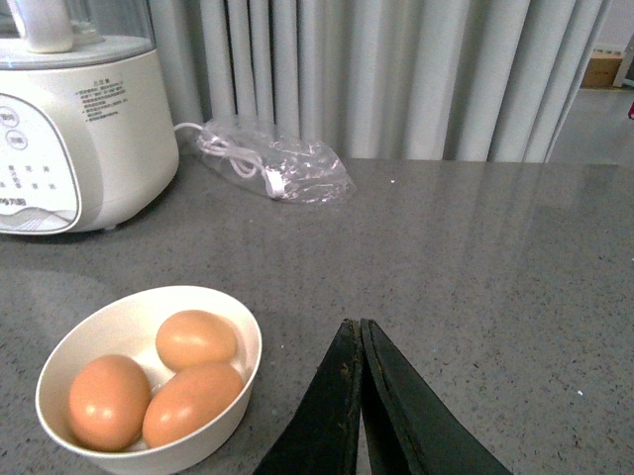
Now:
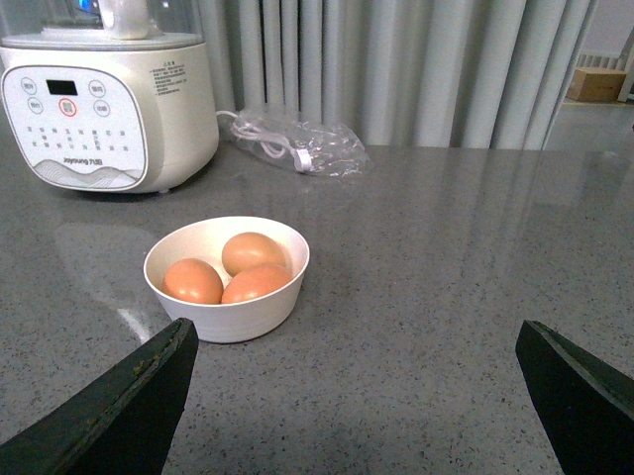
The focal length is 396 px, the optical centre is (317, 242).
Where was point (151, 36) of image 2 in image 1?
[80, 46]
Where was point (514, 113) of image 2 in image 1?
[515, 122]
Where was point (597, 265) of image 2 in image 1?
[619, 331]
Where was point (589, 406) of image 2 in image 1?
on the gripper
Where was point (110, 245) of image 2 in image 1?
[31, 311]
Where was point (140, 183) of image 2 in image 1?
[75, 225]
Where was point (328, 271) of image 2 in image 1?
[293, 348]
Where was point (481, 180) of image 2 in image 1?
[479, 205]
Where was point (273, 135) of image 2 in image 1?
[244, 151]
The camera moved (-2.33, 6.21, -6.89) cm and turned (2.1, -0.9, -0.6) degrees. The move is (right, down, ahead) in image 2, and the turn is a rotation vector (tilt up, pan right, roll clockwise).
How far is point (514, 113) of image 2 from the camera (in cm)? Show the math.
Same point in image 1: (515, 122)
Lens distortion: small
Corrected for the turn = (515, 122) rotated by (-2.1, 0.9, 0.6) degrees = (522, 139)
Disparity in y = 139 - 113 = 26 px
Pixels from centre = 139 - 242 = -103 px
Depth = (focal length × move down - pixels from centre × move ahead) / disparity = (396 × 6.21 - (-103) × (-6.89)) / 26 = (2459.16 - 709.67) / 26 = 1749.49 / 26 = 67.3 cm
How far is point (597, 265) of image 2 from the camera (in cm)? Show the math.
Same point in image 1: (619, 331)
Lens distortion: small
Corrected for the turn = (619, 331) rotated by (-2.1, 0.9, 0.6) degrees = (631, 351)
Disparity in y = 351 - 265 = 86 px
Pixels from centre = 351 - 242 = 109 px
Depth = (focal length × move down - pixels from centre × move ahead) / disparity = (396 × 6.21 - 109 × (-6.89)) / 86 = (2459.16 - (-751.01)) / 86 = 3210.17 / 86 = 37.3 cm
